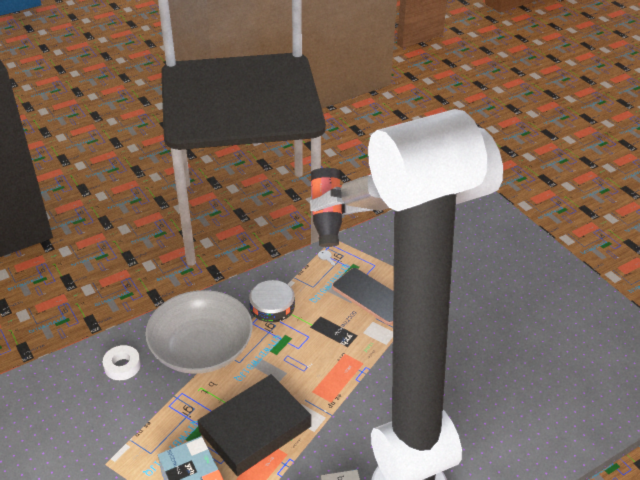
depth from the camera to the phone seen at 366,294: 1.64 m
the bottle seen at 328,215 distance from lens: 1.27 m
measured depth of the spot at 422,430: 1.16 m
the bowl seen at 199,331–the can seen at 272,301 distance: 0.14 m
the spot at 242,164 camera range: 2.94 m
